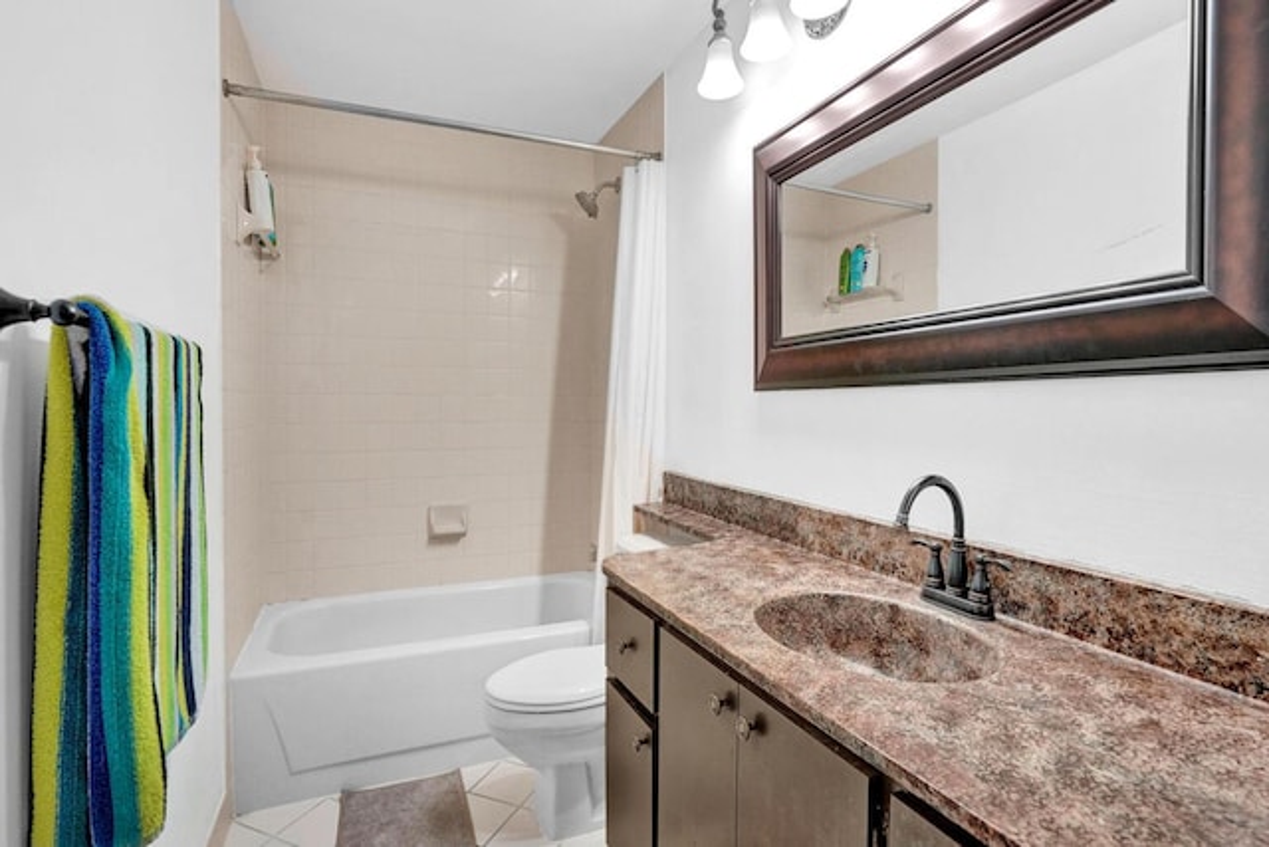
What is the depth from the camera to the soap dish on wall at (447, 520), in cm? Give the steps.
Edge pixels: (427, 522), (468, 522)
True span parallel to the image plane ≈ 19.2 cm
Span in pixels = 468 - 427 = 41 px
Focal length ≈ 610 px
Distance = focal length × true span / span in pixels = 610 × 19.2 / 41 = 285.7 cm
